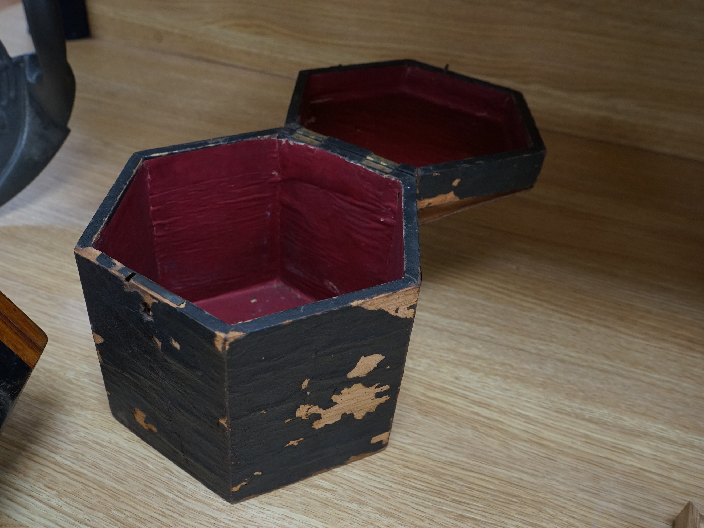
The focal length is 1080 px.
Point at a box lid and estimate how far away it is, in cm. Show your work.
Position in the image: (425, 129)
Edges: (295, 88), (540, 165)
Size in the image = √((540 - 295)² + (165 - 88)²) = 257 px
Real size ≈ 18.8 cm
Depth = focal length × real size / size in the image = 1080 × 18.8 / 257 = 79.0 cm
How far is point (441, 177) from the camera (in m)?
0.675
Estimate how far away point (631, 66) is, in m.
0.907
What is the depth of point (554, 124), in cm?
96.9
